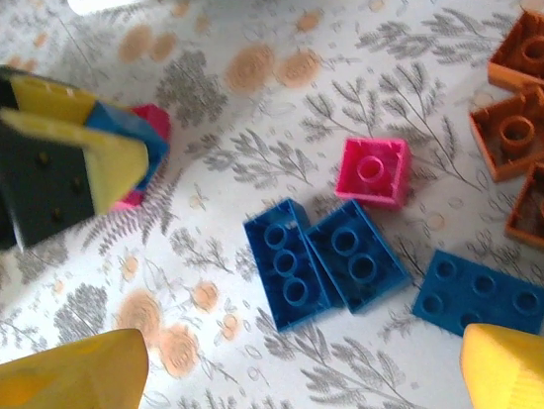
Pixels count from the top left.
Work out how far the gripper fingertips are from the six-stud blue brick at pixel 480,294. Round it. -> 0.10 m
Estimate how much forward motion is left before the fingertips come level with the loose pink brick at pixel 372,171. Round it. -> 0.12 m
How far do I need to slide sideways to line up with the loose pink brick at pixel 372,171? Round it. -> right: 0.04 m
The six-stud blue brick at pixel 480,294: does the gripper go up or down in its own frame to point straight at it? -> down
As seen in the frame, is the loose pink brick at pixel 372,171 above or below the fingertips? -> above
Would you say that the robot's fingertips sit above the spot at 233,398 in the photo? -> yes
